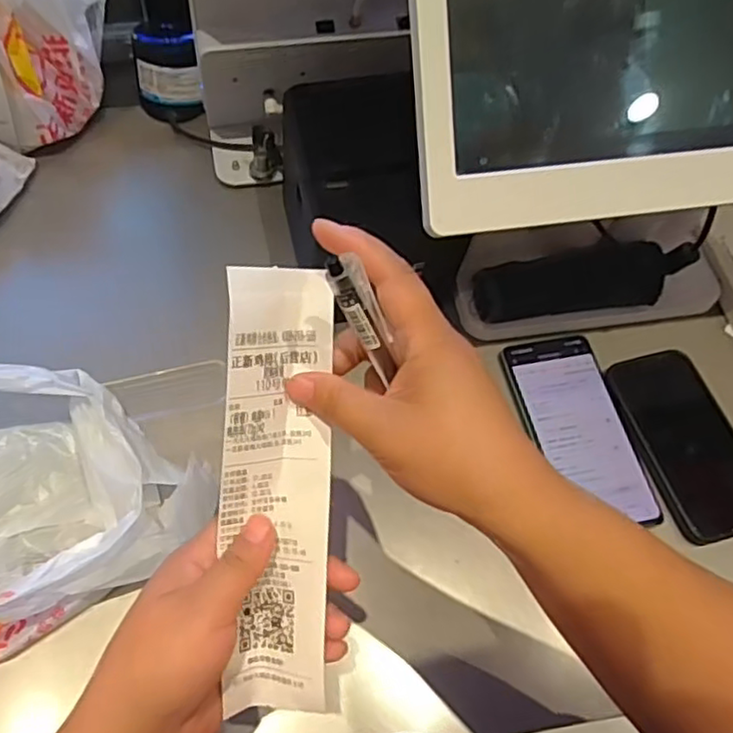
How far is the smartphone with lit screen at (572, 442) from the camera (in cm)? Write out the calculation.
Edges: (560, 337), (642, 524)
Real span ≈ 16.2 cm
Apparent span = √((642 - 560)² + (524 - 337)²) = 204 px
Focal length ≈ 650 px
Distance from the camera = focal length × real span / apparent span = 650 × 16.2 / 204 = 51.6 cm
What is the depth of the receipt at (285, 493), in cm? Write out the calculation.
Edges: (277, 267), (271, 707)
Real span ≈ 20.2 cm
Apparent span = √((277 - 271)² + (707 - 267)²) = 440 px
Distance from the camera = focal length × real span / apparent span = 650 × 20.2 / 440 = 29.8 cm
